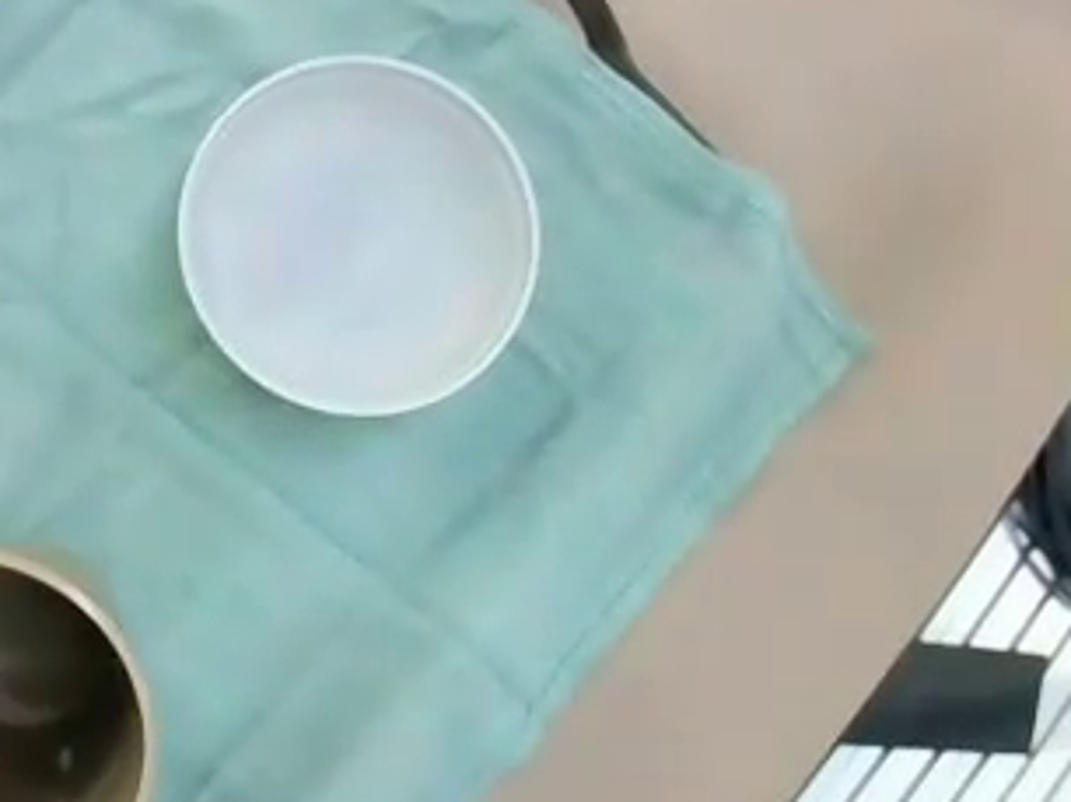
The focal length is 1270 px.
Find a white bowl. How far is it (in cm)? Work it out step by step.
Pixel: (355, 201)
Edges: (358, 57), (358, 415)
Apparent size = 415 − 57 = 358 px
Real size ≈ 11.7 cm
Distance = focal length × real size / apparent size = 1270 × 11.7 / 358 = 41.5 cm
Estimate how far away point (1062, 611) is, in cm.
66.7
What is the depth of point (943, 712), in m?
0.64
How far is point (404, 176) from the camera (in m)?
0.40
